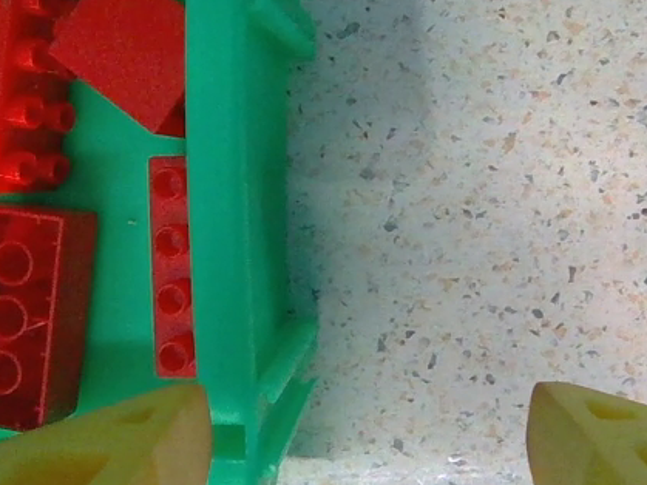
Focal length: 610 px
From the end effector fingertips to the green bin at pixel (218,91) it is 6.1 cm.
